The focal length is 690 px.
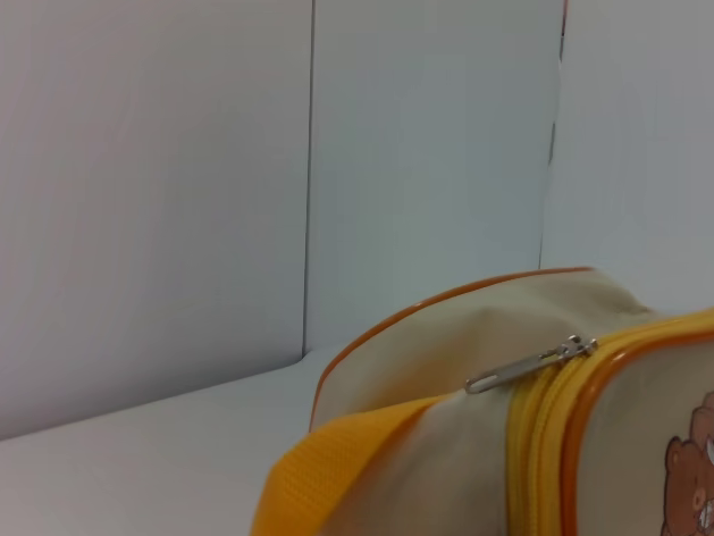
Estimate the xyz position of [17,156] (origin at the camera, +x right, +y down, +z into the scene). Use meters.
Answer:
(-0.207, -0.068, 0.425)

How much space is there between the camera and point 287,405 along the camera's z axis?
20.38 inches

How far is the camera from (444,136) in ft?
2.224

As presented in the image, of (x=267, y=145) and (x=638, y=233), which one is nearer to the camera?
(x=267, y=145)

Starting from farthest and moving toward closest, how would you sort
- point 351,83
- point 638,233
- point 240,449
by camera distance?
point 638,233 → point 351,83 → point 240,449

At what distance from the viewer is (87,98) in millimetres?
446

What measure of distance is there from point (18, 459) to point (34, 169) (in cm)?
18.0

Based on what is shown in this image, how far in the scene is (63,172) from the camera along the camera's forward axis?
44.5 centimetres

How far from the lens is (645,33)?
28.20 inches

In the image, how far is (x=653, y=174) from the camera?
0.740 metres

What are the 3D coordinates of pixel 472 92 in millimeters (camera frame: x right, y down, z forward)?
(115, -174, 692)

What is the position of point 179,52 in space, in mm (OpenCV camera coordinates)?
(-123, -149, 482)

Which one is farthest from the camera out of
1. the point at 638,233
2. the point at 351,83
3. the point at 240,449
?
the point at 638,233

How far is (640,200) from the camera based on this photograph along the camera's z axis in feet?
2.468

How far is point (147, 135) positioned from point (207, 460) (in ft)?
0.731

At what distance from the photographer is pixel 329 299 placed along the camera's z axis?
0.627 metres

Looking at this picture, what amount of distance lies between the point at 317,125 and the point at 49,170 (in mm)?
220

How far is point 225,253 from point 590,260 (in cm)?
45.1

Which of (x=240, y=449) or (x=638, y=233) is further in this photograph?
(x=638, y=233)

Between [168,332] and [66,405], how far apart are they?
0.087m

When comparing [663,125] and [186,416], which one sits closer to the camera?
[186,416]

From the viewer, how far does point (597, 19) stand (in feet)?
2.423

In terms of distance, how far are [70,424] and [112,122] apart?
207 mm
